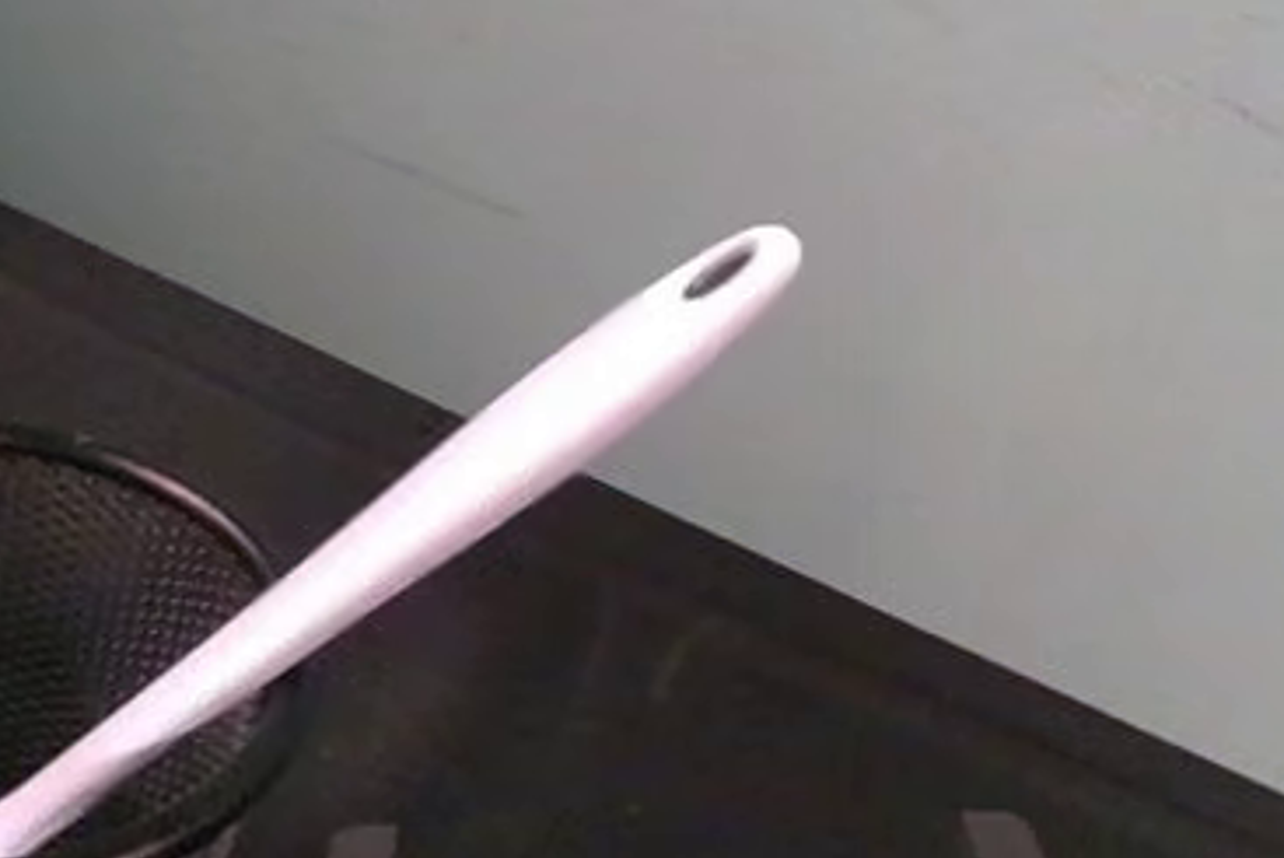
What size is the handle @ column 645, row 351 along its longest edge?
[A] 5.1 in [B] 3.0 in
[A] 5.1 in
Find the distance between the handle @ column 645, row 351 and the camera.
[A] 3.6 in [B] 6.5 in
[B] 6.5 in
